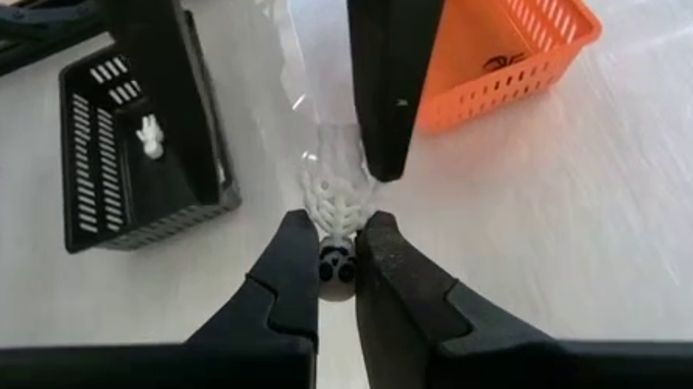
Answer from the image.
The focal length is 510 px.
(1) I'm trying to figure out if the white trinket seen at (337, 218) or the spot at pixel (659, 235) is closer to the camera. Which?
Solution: the white trinket seen at (337, 218)
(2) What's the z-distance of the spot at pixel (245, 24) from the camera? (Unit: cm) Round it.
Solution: 41 cm
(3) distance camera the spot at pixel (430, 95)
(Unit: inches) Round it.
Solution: 13 in
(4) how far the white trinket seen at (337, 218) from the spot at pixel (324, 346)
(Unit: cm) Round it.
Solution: 21 cm
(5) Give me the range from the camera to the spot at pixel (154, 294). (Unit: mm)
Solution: 331 mm
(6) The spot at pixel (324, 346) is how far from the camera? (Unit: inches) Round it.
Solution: 12 in
